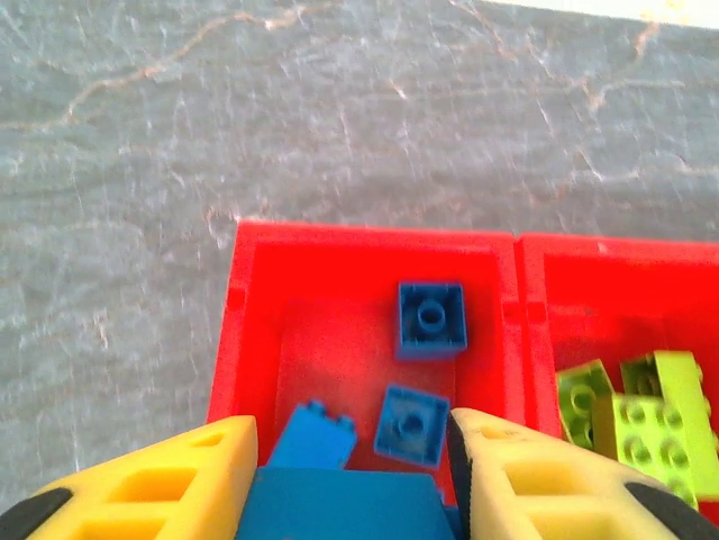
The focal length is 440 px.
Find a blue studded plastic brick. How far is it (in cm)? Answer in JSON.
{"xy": [412, 419], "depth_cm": 21.9}
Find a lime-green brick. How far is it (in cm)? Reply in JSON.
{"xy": [640, 432], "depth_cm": 19.2}
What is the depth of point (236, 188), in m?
0.285
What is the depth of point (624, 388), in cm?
24.0
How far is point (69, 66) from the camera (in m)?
0.320
